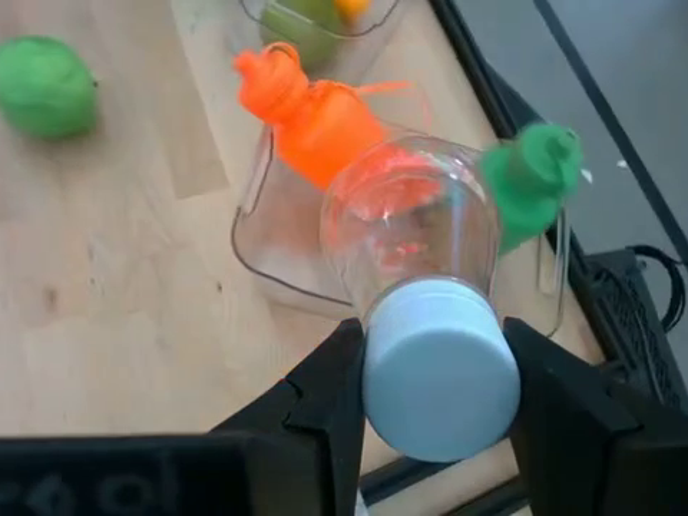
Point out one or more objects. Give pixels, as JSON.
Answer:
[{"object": "clear bottle", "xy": [404, 235]}]

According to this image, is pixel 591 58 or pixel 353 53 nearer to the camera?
pixel 353 53

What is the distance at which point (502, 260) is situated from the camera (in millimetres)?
467

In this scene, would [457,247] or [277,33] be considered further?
[277,33]

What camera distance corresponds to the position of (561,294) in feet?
1.518

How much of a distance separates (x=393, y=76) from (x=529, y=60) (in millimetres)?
1463

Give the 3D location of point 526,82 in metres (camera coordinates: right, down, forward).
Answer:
(0.688, -0.661, 1.673)

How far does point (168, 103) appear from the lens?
0.472 meters

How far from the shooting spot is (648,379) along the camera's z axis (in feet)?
1.399

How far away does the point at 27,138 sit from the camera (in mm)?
439

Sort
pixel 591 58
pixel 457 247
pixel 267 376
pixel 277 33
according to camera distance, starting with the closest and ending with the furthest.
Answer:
1. pixel 457 247
2. pixel 267 376
3. pixel 277 33
4. pixel 591 58

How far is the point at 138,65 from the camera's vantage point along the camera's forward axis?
481 millimetres

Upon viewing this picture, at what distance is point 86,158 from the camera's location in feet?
1.447

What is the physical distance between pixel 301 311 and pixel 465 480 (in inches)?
8.06

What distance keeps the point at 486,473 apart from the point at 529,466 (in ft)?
1.174

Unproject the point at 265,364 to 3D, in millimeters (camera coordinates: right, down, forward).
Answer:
(-66, 92, 402)

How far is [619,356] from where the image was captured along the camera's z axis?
433 millimetres

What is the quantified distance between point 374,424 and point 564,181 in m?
0.271
